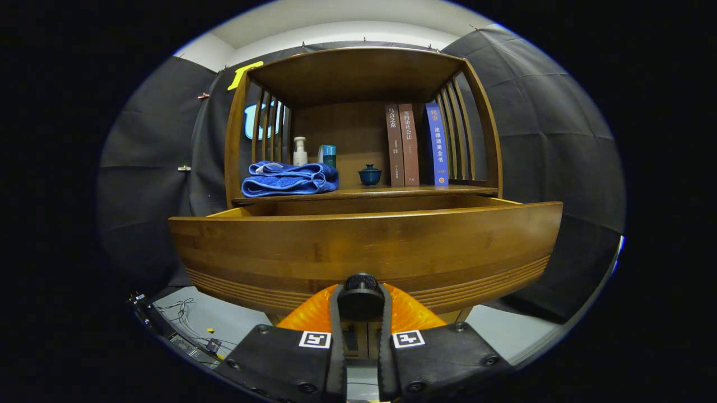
What's the distance between the folded blue towel at pixel x=289, y=178 and the wide brown wooden drawer at pixel x=363, y=251? (Unit: m)
Answer: around 0.237 metres
So how far away from us is the wide brown wooden drawer at pixel x=363, y=251 in this picture? (Unit: m)
Answer: around 0.142 metres
how far point x=290, y=195 from point x=354, y=79
(Unit: m)
Answer: around 0.425 metres
Estimate the camera's range to point x=369, y=168. (Unit: m)
Answer: around 0.532 metres
Estimate the camera's range to point x=496, y=258. (Unit: m)
Answer: around 0.141 metres
I'd like the distance from the camera to the folded blue towel at pixel x=289, y=178. (Unit: m)
Answer: around 0.309 metres
